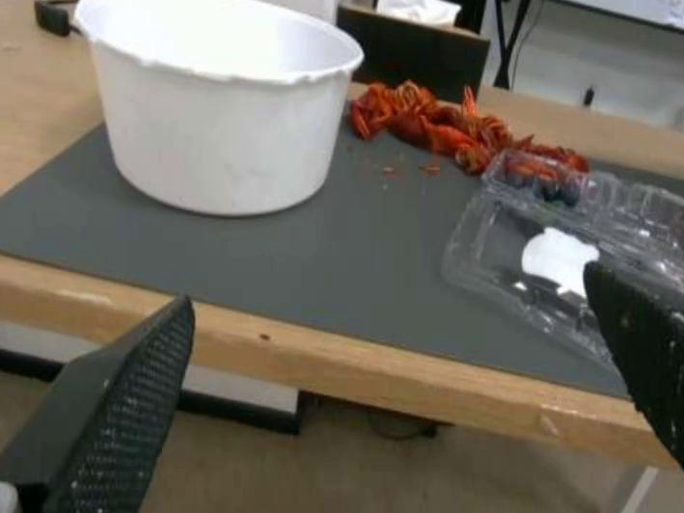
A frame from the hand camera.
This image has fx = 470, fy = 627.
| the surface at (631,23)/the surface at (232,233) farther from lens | surface at (631,23) |
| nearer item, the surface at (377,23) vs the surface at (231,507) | surface at (377,23) |
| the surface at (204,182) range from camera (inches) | 13 |
